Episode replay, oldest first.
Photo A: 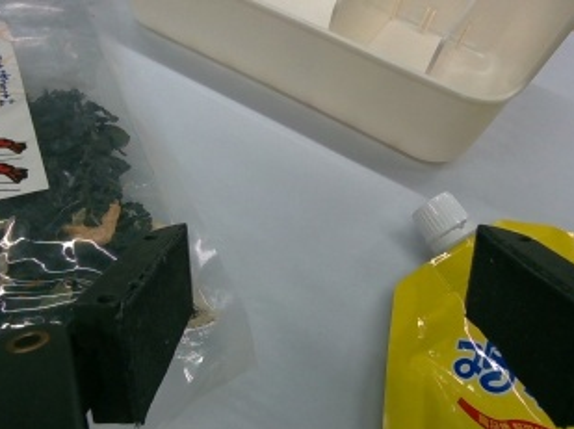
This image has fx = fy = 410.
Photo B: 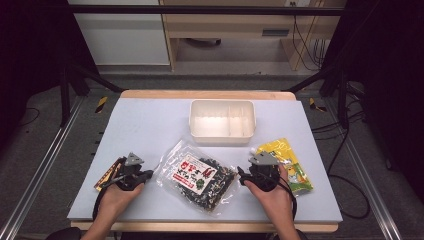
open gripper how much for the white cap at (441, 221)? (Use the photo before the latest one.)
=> The white cap at (441, 221): about 1.9 cm.
